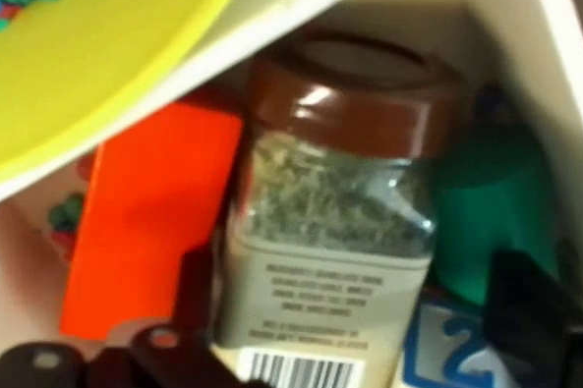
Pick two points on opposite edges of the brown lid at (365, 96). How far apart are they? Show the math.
Physical size ≈ 4.1 cm
Endpoints: (253, 67), (455, 120)
Size in the image = √((455 − 253)² + (120 − 67)²) = 209 px
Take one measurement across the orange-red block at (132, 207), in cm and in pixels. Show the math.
Physical size ≈ 2.9 cm
Endpoints: (88, 186), (207, 245)
Size in the image = √((207 − 88)² + (245 − 186)²) = 133 px
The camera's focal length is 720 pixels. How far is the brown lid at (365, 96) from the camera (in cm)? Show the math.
Depth = focal length × physical size / size in the image = 720 × 4.1 / 209 = 14.1 cm
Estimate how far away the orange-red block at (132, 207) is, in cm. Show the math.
Depth = focal length × physical size / size in the image = 720 × 2.9 / 133 = 15.7 cm
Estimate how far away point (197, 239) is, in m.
0.161
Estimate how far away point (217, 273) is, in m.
0.160
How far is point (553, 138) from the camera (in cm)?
14.7
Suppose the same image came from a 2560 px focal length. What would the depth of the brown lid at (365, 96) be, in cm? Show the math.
Depth = focal length × physical size / size in the image = 2560 × 4.1 / 209 = 50.2 cm
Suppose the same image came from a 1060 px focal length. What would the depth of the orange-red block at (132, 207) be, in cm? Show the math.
Depth = focal length × physical size / size in the image = 1060 × 2.9 / 133 = 23.1 cm
